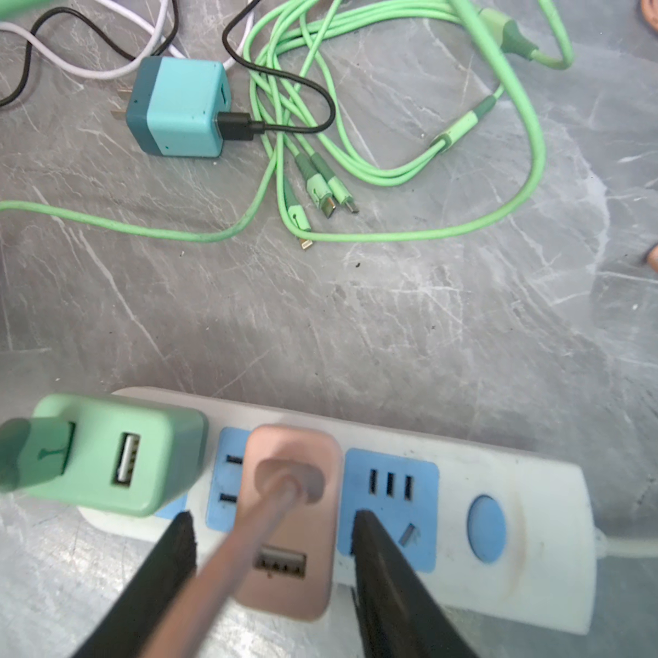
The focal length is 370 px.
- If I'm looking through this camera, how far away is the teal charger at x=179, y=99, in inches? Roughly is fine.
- approx. 7 in
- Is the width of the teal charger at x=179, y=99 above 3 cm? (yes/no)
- yes
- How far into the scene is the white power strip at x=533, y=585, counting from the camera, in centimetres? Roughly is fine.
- approx. 12 cm
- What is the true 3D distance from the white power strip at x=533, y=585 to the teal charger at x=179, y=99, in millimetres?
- approx. 237 mm
